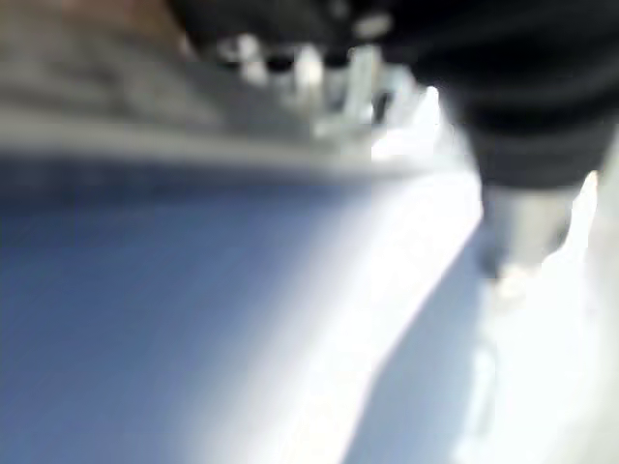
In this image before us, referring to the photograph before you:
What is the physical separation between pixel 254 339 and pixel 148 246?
0.072 meters

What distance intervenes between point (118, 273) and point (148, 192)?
40 millimetres

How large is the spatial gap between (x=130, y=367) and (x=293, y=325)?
8.5 centimetres

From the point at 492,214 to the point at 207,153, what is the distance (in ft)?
0.728

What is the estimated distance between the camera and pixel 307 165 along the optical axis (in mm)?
205

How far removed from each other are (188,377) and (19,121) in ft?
0.412

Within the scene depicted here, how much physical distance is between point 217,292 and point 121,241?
0.049 metres

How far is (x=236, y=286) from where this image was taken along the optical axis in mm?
165

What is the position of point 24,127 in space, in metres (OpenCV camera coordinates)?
(-0.114, -0.048, 0.118)

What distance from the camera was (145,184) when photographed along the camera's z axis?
0.144 m

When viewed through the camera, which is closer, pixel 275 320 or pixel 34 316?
pixel 34 316

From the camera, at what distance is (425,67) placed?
13.3cm

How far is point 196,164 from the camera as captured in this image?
161 millimetres

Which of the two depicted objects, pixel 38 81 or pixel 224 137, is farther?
pixel 224 137

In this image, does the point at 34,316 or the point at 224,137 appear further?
the point at 224,137

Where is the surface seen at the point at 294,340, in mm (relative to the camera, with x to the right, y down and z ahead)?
(-13, 55, 182)

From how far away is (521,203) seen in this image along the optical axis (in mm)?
224

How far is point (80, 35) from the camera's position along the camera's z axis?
5.44 inches

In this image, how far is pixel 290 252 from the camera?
0.189 metres

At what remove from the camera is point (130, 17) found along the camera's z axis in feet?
0.501

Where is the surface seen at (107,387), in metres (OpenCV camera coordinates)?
(-0.084, 0.056, 0.123)
